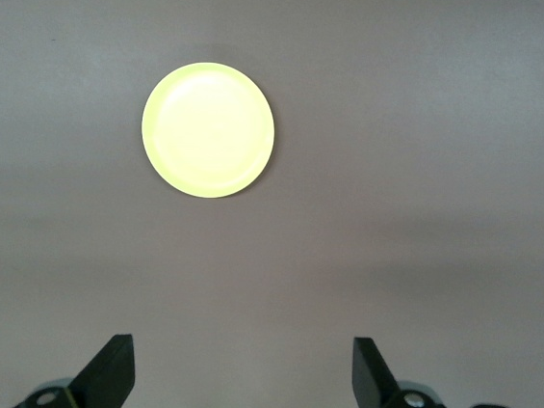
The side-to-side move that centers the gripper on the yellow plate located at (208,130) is 7.6cm left.
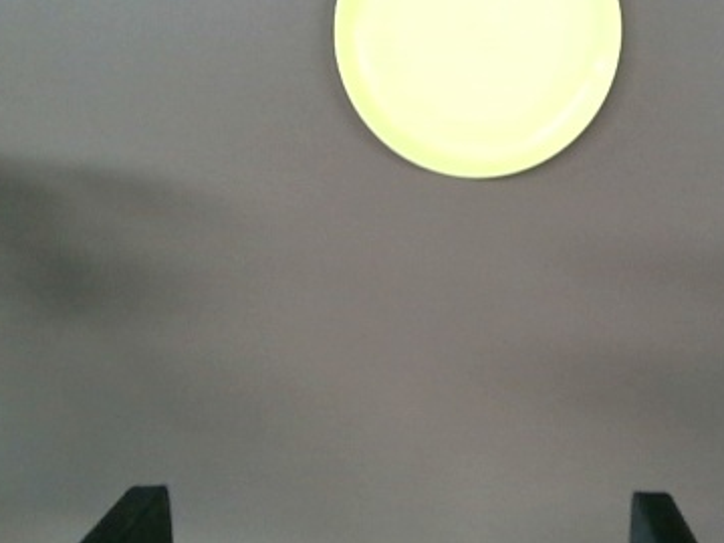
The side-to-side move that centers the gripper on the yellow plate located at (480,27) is 2.7cm right.
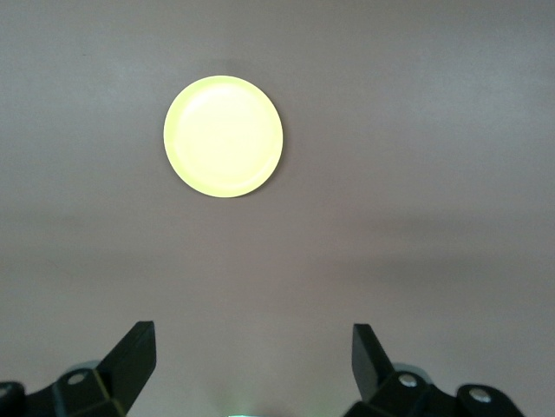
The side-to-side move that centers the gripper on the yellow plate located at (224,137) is 7.3cm left.
